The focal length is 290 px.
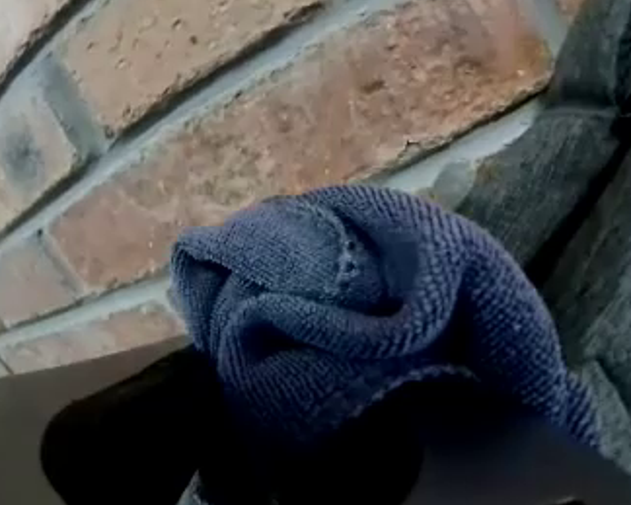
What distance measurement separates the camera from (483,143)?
0.315 ft

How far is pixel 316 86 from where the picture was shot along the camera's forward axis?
0.085 meters

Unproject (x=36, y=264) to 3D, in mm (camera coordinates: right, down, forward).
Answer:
(-153, 14, 121)

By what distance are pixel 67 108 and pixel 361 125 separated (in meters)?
0.115

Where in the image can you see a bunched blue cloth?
(359, 299)

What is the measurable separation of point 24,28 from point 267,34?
0.108 m

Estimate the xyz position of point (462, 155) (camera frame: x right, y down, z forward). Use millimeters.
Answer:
(53, -32, 99)

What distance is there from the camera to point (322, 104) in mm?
88

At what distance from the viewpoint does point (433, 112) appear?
90mm

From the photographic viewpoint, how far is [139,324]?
0.452 feet

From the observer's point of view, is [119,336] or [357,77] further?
[119,336]

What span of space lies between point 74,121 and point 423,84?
13.2 cm

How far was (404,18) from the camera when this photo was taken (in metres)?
0.075

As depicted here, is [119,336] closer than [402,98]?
No

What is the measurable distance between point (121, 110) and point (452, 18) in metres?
0.120

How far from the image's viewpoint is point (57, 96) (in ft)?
0.255

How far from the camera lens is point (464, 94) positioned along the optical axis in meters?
0.088

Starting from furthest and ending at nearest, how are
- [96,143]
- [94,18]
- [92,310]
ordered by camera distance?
[92,310], [96,143], [94,18]
